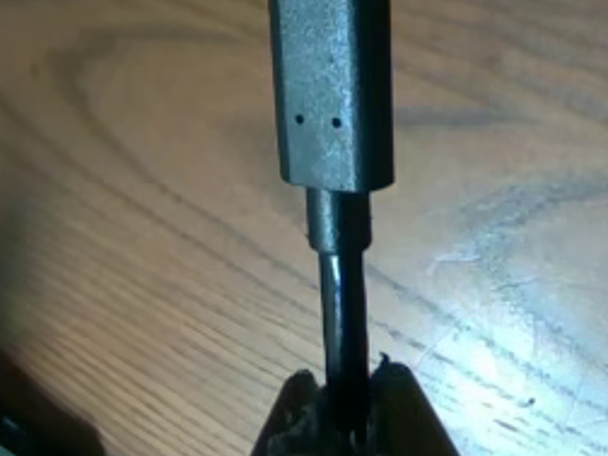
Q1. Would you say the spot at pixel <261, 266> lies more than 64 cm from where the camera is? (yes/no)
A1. no

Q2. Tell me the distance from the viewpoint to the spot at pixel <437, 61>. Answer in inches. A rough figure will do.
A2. 10

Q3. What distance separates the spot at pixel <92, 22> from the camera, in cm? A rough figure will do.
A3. 34

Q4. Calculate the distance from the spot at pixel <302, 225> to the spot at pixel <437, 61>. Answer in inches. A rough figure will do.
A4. 3

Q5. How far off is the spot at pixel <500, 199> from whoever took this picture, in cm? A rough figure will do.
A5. 26

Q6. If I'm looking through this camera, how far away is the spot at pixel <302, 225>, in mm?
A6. 298

